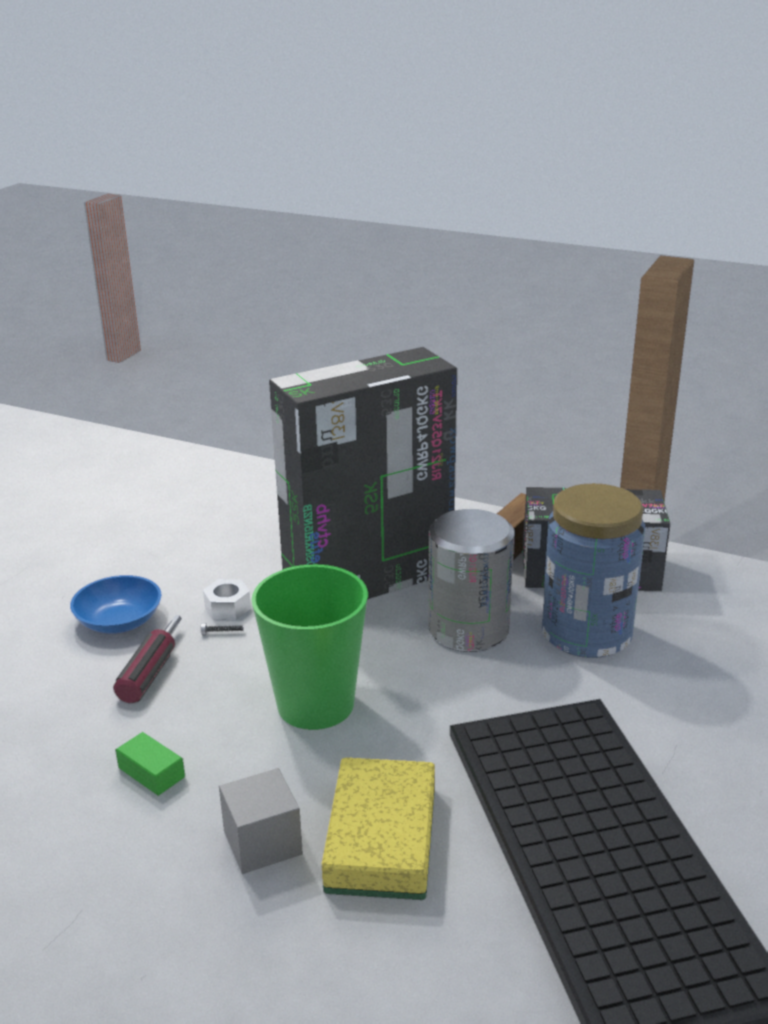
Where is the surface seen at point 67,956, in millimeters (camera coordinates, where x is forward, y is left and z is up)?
(726, 204, -287)

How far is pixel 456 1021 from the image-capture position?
26.82 inches

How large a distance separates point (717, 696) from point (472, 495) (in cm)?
229.5

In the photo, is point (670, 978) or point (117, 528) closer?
point (670, 978)

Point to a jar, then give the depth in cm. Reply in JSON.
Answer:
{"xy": [592, 569], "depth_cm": 94.4}

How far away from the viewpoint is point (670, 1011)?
66.6 cm

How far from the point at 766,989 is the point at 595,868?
0.13 meters

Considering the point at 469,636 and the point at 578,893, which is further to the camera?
the point at 469,636

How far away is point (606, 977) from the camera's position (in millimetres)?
689

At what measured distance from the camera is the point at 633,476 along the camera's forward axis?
101.70 inches

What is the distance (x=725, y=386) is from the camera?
3.89 meters

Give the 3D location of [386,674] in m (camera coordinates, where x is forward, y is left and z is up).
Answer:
(0.979, -0.002, -0.141)

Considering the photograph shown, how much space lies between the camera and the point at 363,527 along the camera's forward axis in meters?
1.04

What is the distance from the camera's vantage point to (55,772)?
2.877 feet

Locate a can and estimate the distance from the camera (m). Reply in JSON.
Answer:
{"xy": [470, 579], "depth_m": 0.963}

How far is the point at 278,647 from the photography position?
871 mm

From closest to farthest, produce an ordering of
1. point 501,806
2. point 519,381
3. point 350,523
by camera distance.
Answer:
point 501,806
point 350,523
point 519,381

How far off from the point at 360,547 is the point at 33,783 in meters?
0.35

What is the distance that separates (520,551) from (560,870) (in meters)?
0.43
